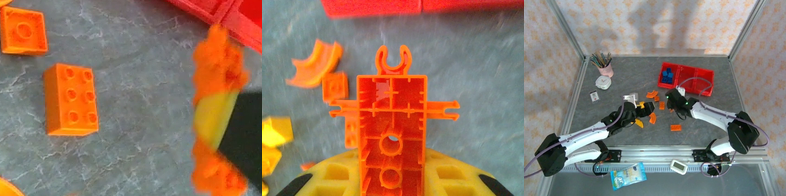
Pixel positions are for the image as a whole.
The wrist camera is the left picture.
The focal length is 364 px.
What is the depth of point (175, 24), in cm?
41.2
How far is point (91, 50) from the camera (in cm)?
31.2
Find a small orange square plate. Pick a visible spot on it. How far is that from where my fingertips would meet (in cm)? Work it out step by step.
Where the fingertips would meet: at (119, 195), depth ~ 9.4 cm
Small orange square plate: at (22, 31), depth ~ 26.3 cm
Forward = object depth - fingertip depth = 26.3 - 9.4 = 16.9 cm
Right of the fingertips ~ -6.8 cm
Down from the fingertips ~ -5.6 cm
Distance = sqrt(forward**2 + right**2 + down**2) = sqrt(16.9**2 + (-6.8)**2 + (-5.6)**2) = 19.1 cm
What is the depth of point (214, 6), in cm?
40.5
